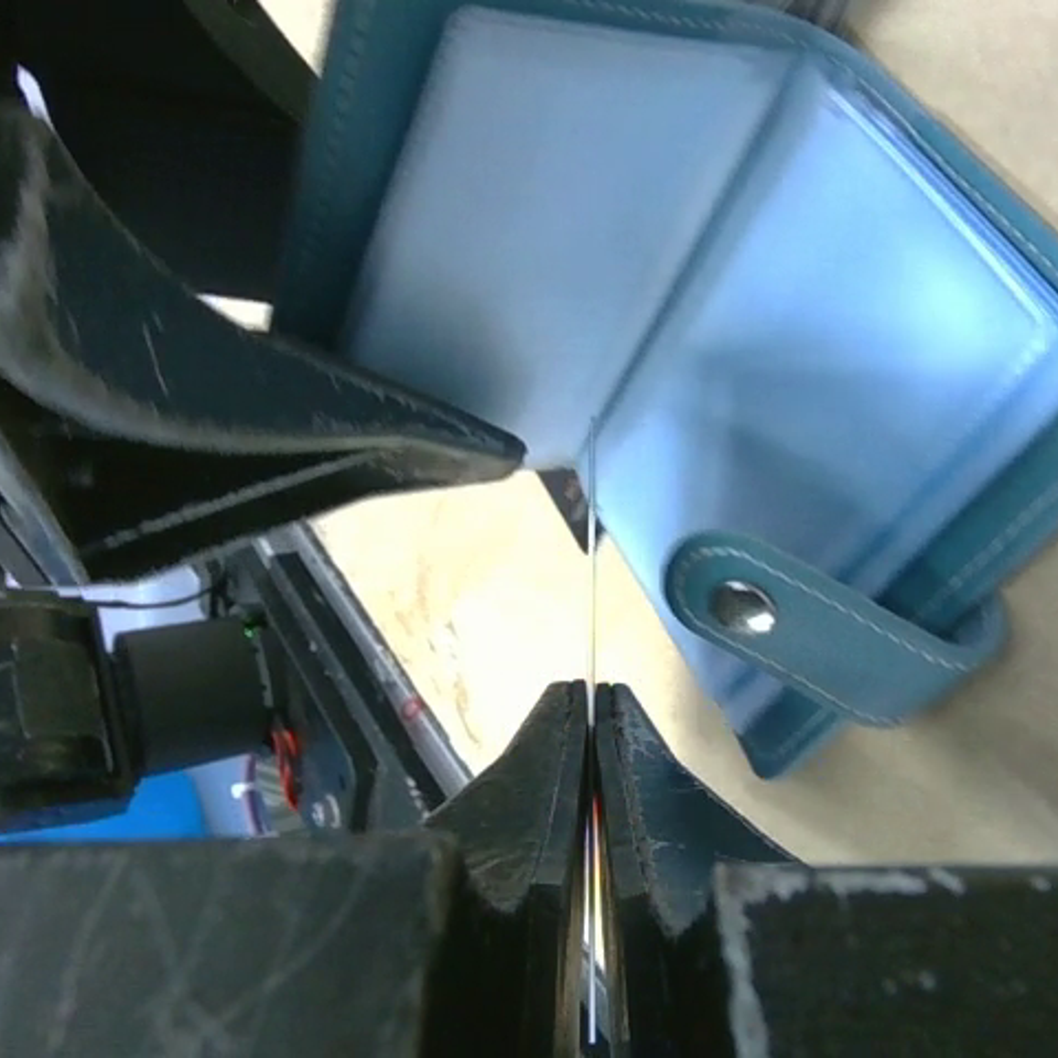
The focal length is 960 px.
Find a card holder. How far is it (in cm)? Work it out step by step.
Pixel: (695, 263)
Endpoints: (542, 465), (895, 86)
Size in pixels = √((895 − 542)² + (465 − 86)²) = 518 px
Physical size ≈ 9.6 cm
Distance from the camera = focal length × physical size / size in pixels = 960 × 9.6 / 518 = 17.8 cm
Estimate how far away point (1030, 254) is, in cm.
12.7
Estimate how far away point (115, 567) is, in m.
0.15
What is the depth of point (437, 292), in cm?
15.0
